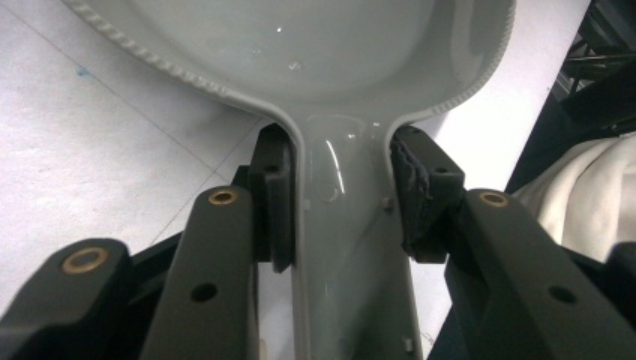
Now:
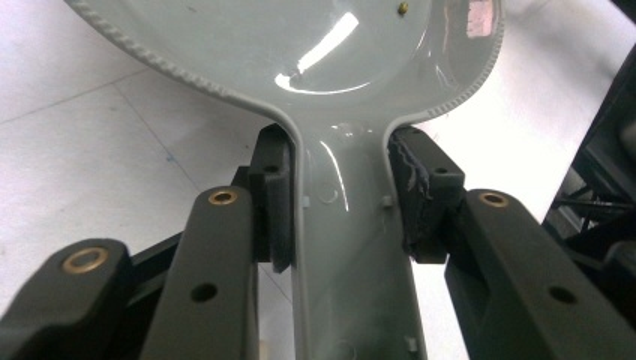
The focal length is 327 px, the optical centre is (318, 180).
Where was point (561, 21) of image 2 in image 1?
out of view
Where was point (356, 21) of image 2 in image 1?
out of view
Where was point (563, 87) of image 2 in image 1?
out of view
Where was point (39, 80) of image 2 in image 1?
out of view
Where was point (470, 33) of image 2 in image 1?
out of view
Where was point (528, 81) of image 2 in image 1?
out of view
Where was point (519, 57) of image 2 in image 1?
out of view
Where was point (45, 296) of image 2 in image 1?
on the gripper
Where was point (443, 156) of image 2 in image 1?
on the gripper
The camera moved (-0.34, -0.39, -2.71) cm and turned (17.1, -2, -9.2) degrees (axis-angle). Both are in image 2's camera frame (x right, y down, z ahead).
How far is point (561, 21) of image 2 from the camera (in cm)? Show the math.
Match in image 1: out of view, so can't triangulate
Estimated depth ≈ 34.8 cm
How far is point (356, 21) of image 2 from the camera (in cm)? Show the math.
Match in image 1: out of view, so can't triangulate
Estimated depth ≈ 14.4 cm
